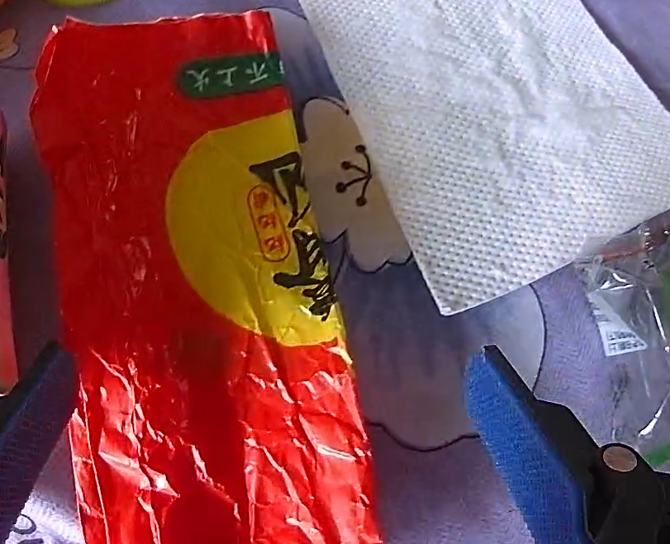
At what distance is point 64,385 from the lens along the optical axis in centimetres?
9.8

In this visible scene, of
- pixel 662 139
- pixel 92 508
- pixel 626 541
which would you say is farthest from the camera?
pixel 662 139

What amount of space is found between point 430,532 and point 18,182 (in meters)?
0.173

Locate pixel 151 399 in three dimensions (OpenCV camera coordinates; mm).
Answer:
(-46, 34, 122)

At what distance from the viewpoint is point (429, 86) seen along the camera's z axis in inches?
6.94

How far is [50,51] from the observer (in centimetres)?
13.0

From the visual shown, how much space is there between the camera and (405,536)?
0.139 meters

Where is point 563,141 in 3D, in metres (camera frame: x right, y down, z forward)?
(0.089, -0.047, 0.178)

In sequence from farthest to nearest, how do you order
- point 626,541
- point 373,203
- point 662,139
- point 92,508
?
1. point 662,139
2. point 373,203
3. point 92,508
4. point 626,541

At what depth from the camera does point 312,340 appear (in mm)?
134

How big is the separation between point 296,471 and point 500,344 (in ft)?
0.252

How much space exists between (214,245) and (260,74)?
5.9 cm

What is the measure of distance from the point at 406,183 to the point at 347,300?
0.144ft

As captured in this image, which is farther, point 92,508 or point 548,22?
point 548,22

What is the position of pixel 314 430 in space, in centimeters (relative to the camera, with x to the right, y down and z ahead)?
(-0.4, 4.1, 12.6)

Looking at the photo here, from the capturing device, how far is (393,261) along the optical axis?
159 millimetres

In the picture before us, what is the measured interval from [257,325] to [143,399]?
0.119 ft

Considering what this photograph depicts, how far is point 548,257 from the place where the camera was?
0.546ft

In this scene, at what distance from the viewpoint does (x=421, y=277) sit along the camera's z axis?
0.159m

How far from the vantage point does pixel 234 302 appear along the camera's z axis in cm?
13.5

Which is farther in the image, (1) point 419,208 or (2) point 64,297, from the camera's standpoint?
(1) point 419,208

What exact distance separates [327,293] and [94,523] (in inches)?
3.53
